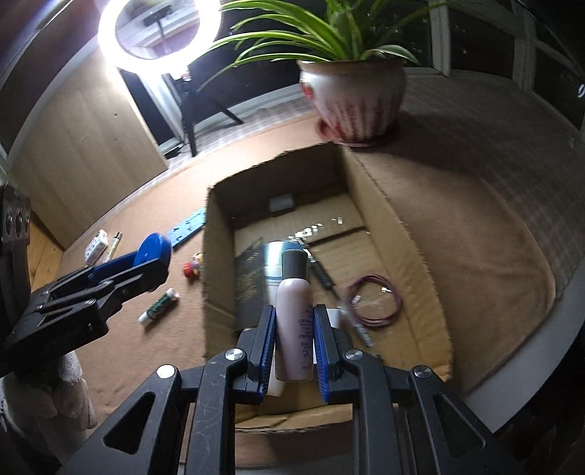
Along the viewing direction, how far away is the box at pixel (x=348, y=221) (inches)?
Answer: 9.7 inches
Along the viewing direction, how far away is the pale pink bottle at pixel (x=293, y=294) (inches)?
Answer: 4.4 inches
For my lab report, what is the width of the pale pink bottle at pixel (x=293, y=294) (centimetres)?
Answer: 1.8 centimetres
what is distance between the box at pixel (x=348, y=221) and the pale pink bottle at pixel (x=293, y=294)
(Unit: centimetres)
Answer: 15.9 centimetres
